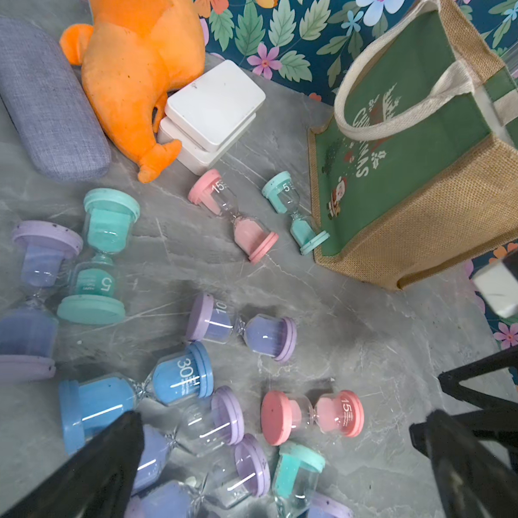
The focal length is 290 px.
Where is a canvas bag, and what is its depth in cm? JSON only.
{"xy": [439, 175], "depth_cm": 27.4}
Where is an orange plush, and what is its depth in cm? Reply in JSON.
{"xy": [140, 49], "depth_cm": 28.6}
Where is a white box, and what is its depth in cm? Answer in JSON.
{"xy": [212, 106], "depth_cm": 33.1}
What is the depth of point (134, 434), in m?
0.087
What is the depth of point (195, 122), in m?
0.309
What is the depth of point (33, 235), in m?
0.204
